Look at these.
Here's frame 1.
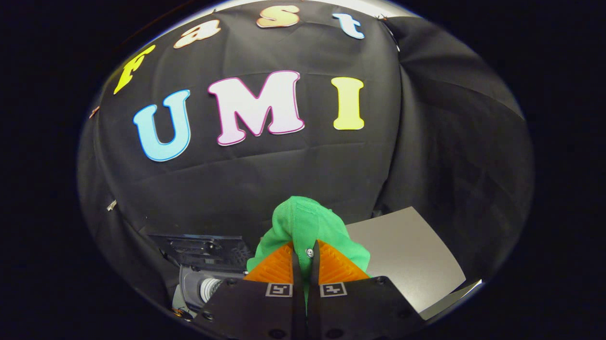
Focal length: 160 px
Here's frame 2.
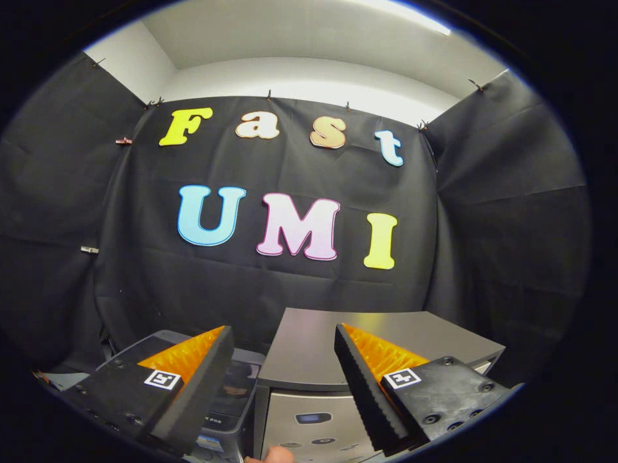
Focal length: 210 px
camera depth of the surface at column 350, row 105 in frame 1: 65.8 centimetres.
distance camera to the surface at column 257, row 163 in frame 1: 66.5 centimetres.
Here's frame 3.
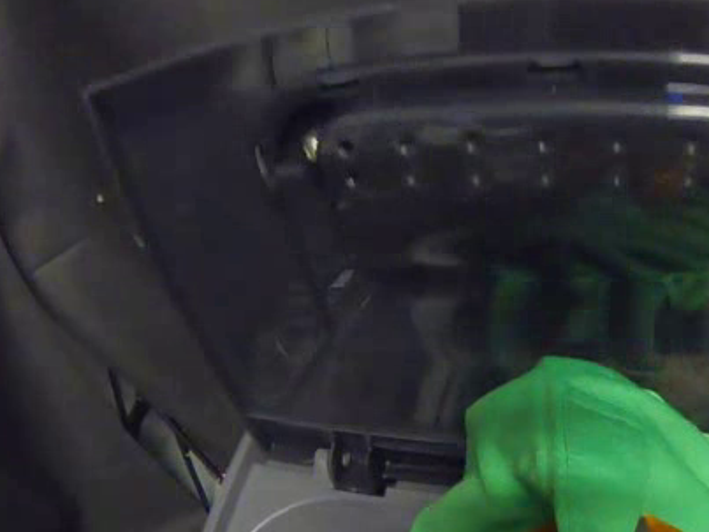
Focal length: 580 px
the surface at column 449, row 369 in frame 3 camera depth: 22.9 centimetres.
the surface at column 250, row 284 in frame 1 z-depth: 5.9 centimetres.
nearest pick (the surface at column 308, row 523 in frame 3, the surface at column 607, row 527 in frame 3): The surface at column 607, row 527 in frame 3.
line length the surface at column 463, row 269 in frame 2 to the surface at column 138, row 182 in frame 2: 57.5 centimetres.
